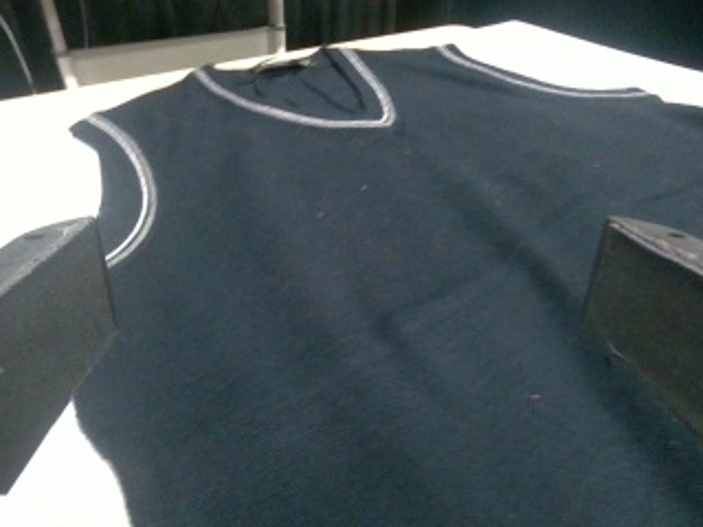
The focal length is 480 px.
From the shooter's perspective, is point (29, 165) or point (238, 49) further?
point (238, 49)

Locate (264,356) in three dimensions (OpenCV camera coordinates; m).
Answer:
(-0.033, 0.035, 0.177)

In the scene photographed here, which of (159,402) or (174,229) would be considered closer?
(159,402)

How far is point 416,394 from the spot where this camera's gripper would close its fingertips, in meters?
0.084

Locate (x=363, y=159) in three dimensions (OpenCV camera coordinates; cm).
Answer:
(0.7, -6.5, 29.9)

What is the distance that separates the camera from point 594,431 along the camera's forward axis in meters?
0.164

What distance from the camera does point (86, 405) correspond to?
16.1cm

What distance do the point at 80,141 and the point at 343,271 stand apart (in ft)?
0.746

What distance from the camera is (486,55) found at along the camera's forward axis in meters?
0.523

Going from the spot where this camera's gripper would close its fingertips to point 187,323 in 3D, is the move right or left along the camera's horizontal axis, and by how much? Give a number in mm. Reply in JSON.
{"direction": "left", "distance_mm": 63}

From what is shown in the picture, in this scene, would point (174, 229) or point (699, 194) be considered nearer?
point (174, 229)

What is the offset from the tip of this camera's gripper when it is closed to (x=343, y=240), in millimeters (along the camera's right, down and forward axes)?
(-3, -7, 130)

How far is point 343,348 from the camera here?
184 mm

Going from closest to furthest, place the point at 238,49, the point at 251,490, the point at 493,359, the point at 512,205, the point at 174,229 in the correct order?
the point at 251,490
the point at 493,359
the point at 174,229
the point at 512,205
the point at 238,49

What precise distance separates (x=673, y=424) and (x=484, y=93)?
1.035 ft

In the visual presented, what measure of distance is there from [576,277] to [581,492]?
10.8 cm

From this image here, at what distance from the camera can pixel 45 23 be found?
1329 millimetres

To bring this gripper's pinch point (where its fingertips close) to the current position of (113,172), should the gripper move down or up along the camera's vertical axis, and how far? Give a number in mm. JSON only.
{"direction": "up", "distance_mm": 52}

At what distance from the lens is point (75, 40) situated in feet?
4.654

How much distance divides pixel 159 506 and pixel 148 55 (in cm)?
171.4

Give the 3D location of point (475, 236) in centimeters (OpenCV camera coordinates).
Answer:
(6.3, -1.4, 24.9)

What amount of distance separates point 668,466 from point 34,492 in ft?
0.652

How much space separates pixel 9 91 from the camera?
1.370 meters

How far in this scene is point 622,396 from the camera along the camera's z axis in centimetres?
17.7

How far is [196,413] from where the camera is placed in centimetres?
15.7

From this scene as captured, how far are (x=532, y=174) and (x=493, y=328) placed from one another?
14.2 centimetres

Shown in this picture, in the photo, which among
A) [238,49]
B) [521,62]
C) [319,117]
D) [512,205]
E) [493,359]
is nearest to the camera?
[493,359]
